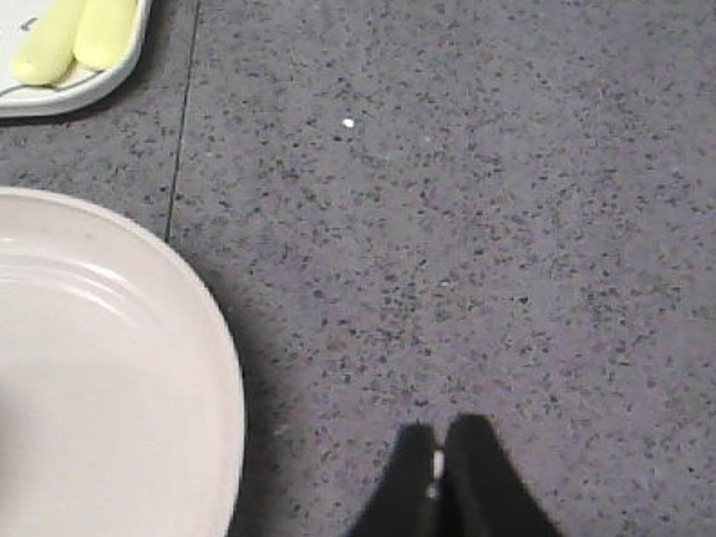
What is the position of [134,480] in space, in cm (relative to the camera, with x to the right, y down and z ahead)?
(-6.3, 6.0, 26.4)

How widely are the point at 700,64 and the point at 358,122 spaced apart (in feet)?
0.461

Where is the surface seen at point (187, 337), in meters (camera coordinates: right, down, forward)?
(-0.051, 0.020, 0.274)

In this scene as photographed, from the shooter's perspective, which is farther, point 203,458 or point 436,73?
point 436,73

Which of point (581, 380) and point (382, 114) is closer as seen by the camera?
point (581, 380)

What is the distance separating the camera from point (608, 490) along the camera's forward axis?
0.817ft

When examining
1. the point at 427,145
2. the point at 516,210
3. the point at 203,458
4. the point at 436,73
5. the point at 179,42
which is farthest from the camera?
the point at 179,42

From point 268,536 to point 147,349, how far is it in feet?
0.230

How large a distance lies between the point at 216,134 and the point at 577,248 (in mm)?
146

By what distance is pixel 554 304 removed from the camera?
287mm

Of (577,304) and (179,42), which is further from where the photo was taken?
(179,42)

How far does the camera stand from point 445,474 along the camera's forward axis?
97 millimetres

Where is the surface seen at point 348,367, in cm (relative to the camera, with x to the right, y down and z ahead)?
(-0.3, 3.1, 28.2)

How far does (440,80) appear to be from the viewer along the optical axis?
1.170ft

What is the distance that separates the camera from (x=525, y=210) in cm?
31.2

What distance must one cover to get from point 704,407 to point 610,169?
0.099 m

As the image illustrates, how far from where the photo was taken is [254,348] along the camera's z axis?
0.291m

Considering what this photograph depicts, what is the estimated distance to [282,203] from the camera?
12.82 inches

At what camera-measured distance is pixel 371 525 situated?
88 mm

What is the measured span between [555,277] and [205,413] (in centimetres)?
12.1

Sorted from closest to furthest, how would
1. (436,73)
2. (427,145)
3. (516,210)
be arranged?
(516,210) → (427,145) → (436,73)

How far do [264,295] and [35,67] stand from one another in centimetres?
14.5

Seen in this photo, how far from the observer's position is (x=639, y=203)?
1.015 ft
